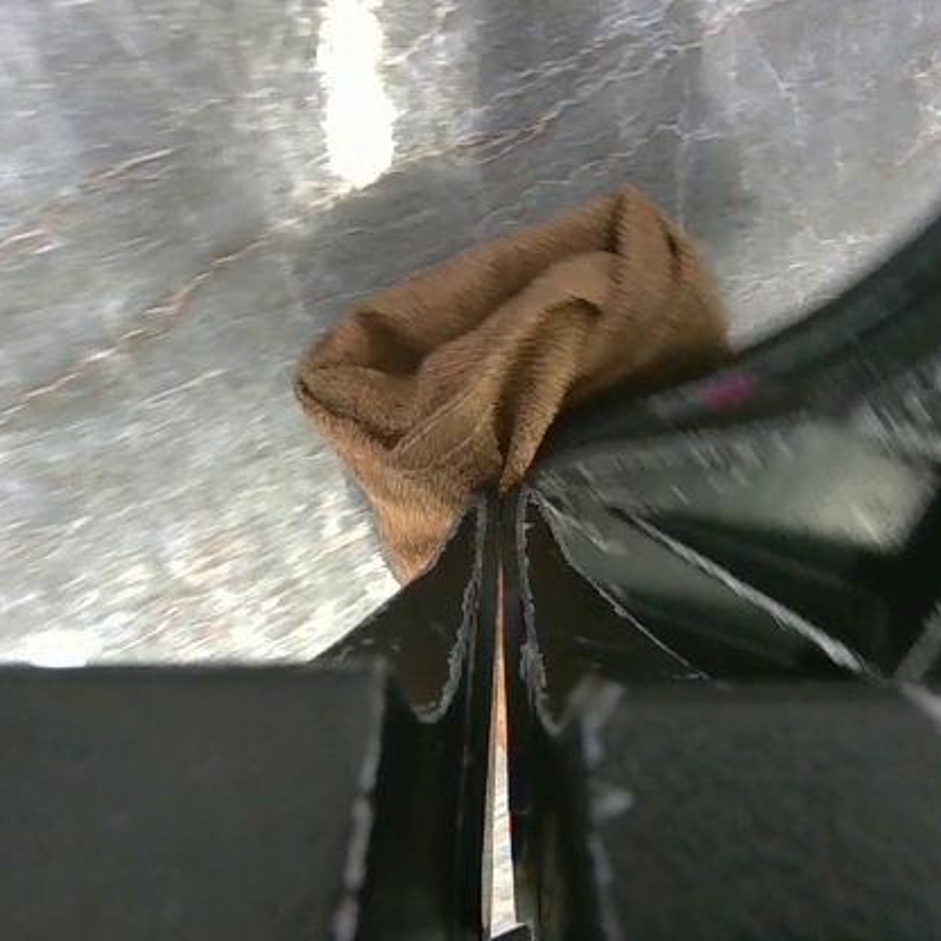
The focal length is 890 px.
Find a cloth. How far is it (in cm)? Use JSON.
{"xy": [437, 385], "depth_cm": 14.6}
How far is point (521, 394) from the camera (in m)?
0.142
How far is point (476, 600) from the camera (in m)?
0.098
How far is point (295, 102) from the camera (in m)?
0.139
